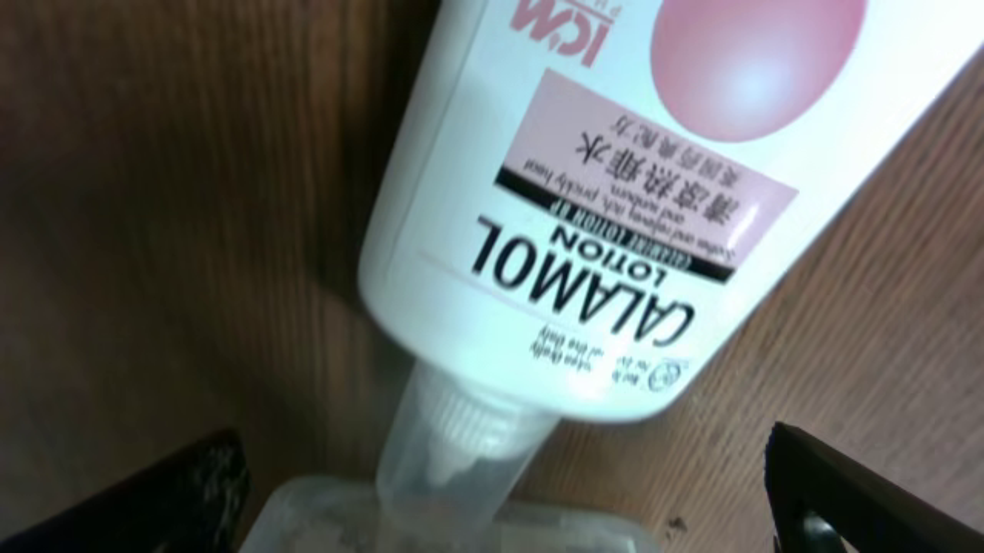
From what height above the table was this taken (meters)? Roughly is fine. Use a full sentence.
The camera is 0.09 metres above the table.
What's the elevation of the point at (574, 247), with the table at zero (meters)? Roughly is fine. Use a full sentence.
The point at (574, 247) is 0.03 metres above the table.
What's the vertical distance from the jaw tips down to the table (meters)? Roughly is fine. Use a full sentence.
The fingertips are 0.03 metres off the table.
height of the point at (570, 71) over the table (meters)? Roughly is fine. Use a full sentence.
Measured up from the table, the point at (570, 71) is at 0.03 metres.
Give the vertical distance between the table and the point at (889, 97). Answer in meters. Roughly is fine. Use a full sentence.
Relative to the table, the height of the point at (889, 97) is 0.03 metres.
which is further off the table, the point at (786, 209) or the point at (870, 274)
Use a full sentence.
The one that's higher is the point at (786, 209).
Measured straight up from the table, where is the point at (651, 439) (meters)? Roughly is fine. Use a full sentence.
Measured up from the table, the point at (651, 439) is at 0.00 metres.
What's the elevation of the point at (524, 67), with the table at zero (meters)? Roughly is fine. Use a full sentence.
Measured up from the table, the point at (524, 67) is at 0.03 metres.
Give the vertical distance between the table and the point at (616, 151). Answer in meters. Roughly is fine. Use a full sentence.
Relative to the table, the height of the point at (616, 151) is 0.03 metres.
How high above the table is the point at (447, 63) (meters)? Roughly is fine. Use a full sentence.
Relative to the table, the height of the point at (447, 63) is 0.02 metres.
